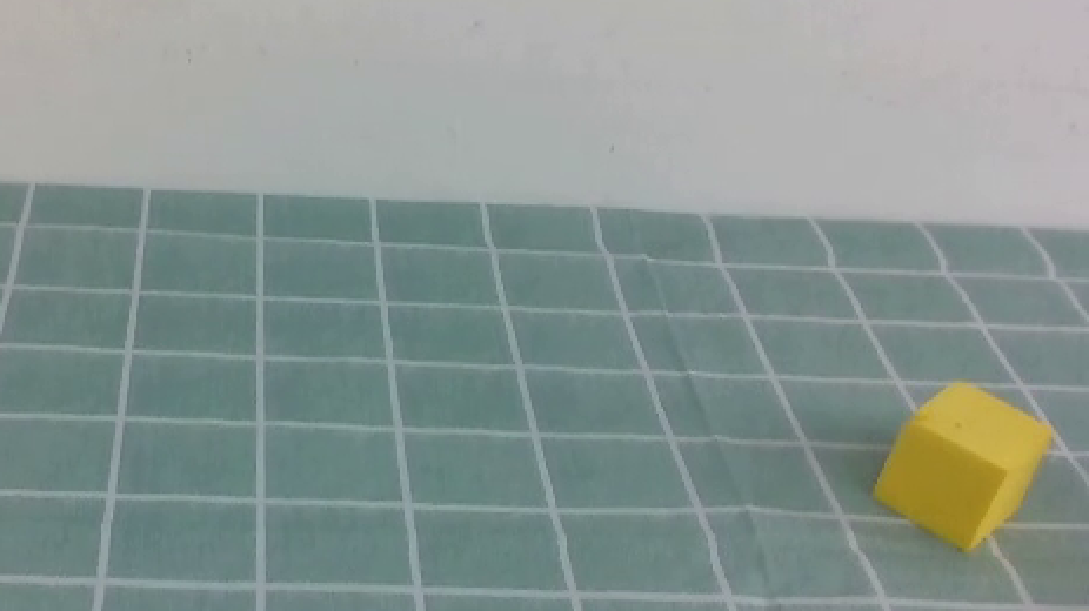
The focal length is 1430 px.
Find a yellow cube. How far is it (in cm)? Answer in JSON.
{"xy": [960, 466], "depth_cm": 46.3}
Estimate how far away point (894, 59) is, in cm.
61.4
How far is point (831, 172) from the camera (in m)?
0.646
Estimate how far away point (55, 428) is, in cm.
48.7
